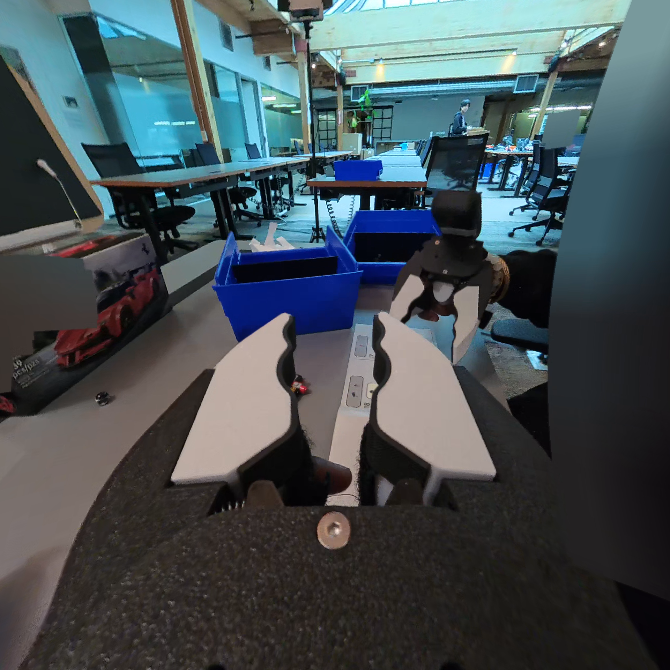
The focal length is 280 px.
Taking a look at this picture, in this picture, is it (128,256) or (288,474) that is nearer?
(288,474)

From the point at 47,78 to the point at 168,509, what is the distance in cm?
628.0

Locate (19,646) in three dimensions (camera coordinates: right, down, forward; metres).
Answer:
(-0.193, 0.191, 0.172)

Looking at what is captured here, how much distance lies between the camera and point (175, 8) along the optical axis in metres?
3.395

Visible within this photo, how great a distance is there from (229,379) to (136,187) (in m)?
2.880

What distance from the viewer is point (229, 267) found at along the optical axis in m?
0.494

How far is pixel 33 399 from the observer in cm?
32.2

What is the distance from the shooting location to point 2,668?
6.50 inches

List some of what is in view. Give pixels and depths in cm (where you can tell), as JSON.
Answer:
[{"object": "booklet", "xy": [357, 380], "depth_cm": 36.0}, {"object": "chassis", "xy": [299, 386]}]

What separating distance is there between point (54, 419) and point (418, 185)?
1.883 metres

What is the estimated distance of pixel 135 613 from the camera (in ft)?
0.135

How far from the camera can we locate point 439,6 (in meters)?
4.742

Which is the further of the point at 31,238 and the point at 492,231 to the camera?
the point at 492,231

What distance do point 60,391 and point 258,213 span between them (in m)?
4.776

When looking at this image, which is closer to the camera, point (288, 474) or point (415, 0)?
point (288, 474)

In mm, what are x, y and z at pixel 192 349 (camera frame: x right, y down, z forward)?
(-218, 23, 429)

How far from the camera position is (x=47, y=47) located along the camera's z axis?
12.123ft

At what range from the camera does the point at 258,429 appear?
2.88 inches
